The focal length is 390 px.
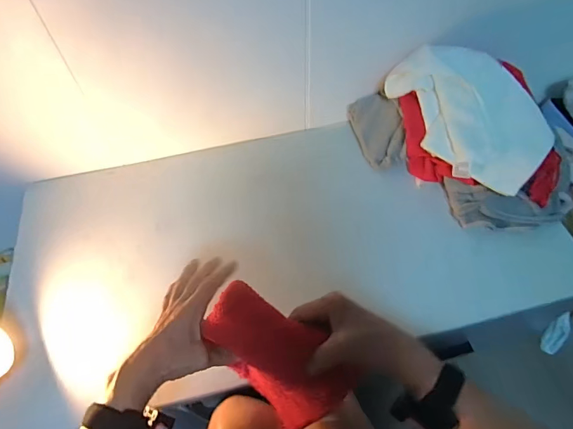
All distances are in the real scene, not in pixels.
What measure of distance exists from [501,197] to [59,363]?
2.548 feet

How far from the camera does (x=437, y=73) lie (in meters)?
0.699

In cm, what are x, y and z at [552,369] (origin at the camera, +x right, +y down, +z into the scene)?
(65.6, 38.1, 94.7)

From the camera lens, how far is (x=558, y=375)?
3.116ft

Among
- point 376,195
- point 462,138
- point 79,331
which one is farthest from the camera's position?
point 376,195

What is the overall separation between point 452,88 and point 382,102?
14.4 centimetres

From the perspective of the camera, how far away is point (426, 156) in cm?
74.8

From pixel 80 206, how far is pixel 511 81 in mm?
805

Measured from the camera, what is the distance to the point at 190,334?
43.1 centimetres

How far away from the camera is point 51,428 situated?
575mm

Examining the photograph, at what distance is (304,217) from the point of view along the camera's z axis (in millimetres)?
756

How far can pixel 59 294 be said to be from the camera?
633 mm

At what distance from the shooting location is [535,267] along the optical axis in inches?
25.93

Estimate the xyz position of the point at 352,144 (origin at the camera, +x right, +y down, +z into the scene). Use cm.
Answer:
(14.4, -15.3, 85.0)

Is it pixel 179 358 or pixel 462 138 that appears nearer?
pixel 179 358

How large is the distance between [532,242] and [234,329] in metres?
0.552

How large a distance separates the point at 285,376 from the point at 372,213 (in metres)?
0.390

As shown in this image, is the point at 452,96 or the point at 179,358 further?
the point at 452,96

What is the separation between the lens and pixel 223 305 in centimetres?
42.6

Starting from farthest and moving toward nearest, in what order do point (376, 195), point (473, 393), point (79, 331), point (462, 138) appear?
point (376, 195) → point (462, 138) → point (79, 331) → point (473, 393)

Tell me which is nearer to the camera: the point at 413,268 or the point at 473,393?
the point at 473,393

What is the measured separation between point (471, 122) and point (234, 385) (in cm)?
58.4

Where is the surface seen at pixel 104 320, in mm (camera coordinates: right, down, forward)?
(-291, 169, 627)
